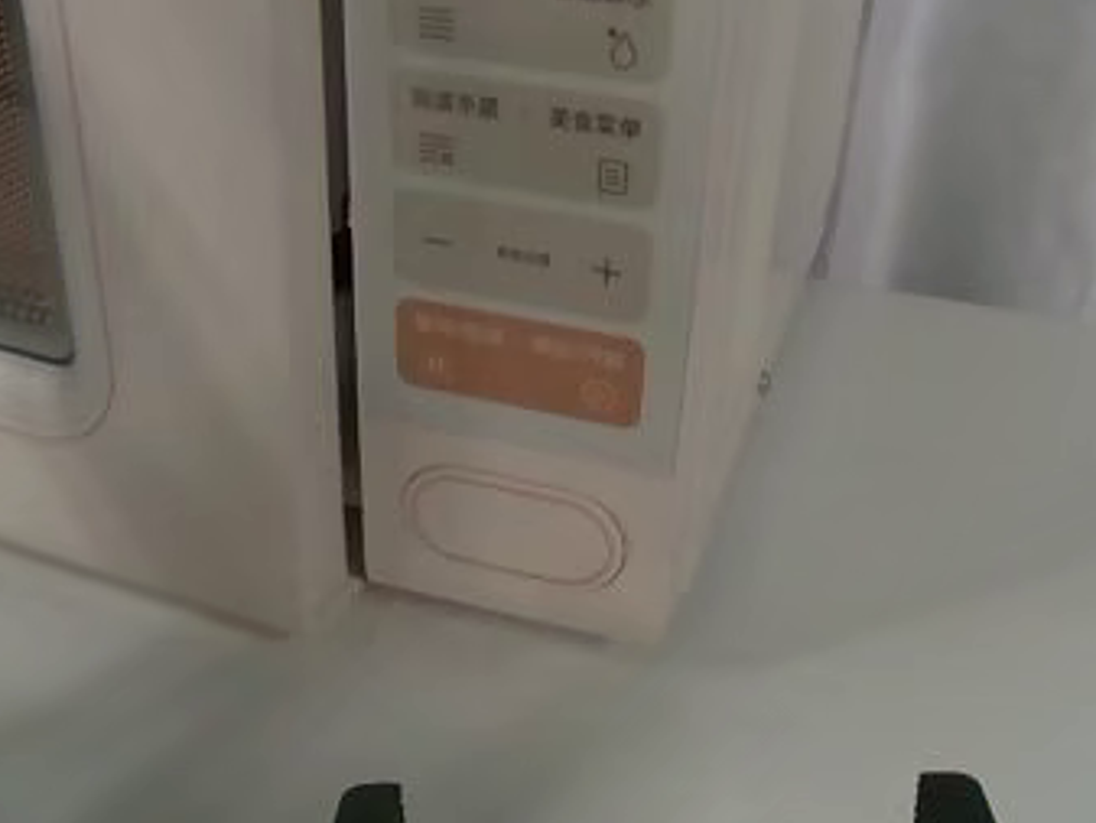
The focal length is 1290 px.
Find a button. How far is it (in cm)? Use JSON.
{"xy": [482, 522], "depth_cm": 31.8}
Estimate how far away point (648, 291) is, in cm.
27.5
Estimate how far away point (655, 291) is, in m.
0.275
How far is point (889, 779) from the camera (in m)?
0.309
